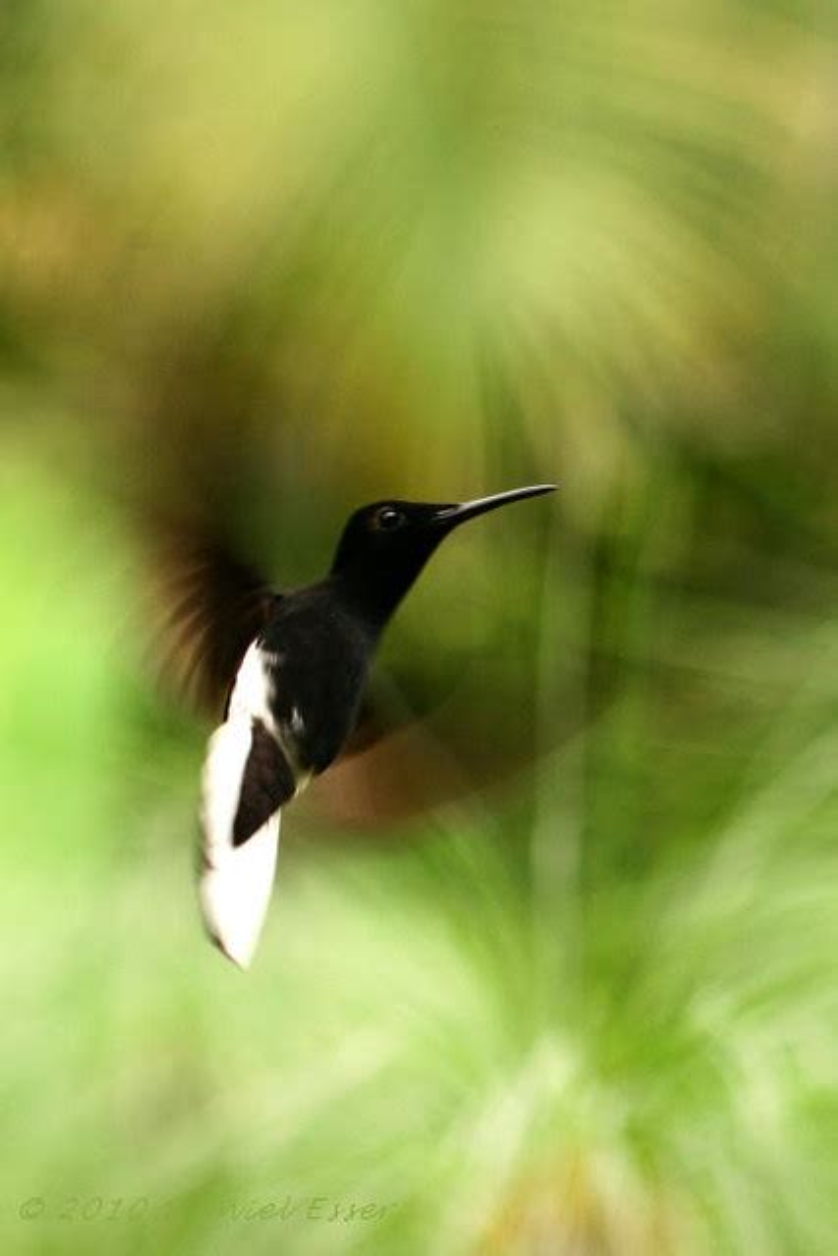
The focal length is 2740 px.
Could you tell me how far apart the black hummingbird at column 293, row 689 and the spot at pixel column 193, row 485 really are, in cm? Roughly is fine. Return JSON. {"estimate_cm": 5}
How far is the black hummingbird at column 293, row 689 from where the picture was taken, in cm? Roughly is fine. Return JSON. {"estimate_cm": 44}
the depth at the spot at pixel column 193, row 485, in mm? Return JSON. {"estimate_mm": 468}
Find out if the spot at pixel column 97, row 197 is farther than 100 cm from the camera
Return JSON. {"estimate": false}
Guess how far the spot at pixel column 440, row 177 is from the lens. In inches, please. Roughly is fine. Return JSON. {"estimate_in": 19}
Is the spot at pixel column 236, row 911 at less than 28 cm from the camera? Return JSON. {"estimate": false}
